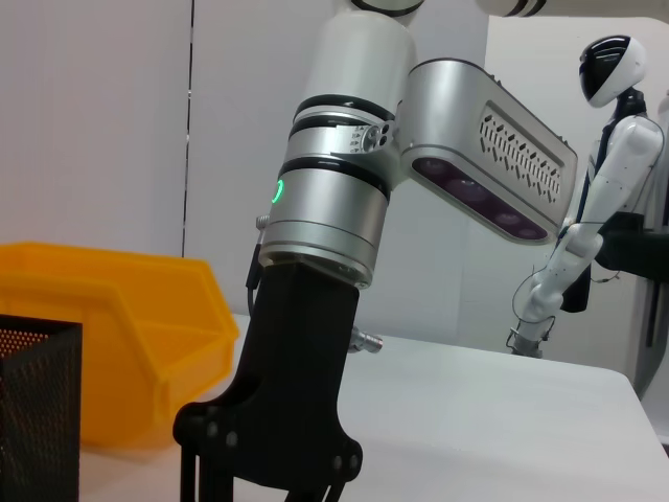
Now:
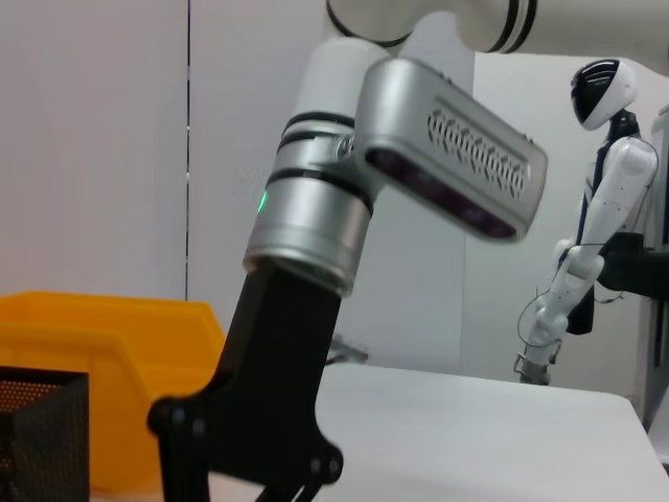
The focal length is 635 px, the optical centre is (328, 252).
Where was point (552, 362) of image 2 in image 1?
[544, 338]
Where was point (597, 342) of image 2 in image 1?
[590, 320]
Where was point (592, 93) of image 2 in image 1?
[600, 70]
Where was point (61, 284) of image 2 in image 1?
[55, 237]
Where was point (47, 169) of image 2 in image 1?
[43, 117]
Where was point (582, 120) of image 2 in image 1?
[589, 97]
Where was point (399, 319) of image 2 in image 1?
[398, 288]
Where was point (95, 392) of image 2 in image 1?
[88, 345]
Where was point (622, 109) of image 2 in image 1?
[630, 87]
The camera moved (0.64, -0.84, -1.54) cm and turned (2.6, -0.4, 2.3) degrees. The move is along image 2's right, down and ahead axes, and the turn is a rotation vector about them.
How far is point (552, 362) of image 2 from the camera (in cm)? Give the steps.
In image 1: (544, 338)
Lens distortion: small
With the camera's turn undone = (544, 338) rotated by (-2.6, 0.4, -2.3) degrees = (554, 359)
Disparity in y = 359 - 362 = -3 px, too small to triangulate
Estimated depth ~ 197.0 cm
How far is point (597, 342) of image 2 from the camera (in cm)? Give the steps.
In image 1: (590, 320)
Lens distortion: small
With the camera's turn undone = (590, 320) rotated by (-2.6, 0.4, -2.3) degrees = (600, 339)
Disparity in x = 600 - 597 = 3 px, too small to triangulate
Estimated depth ~ 236.2 cm
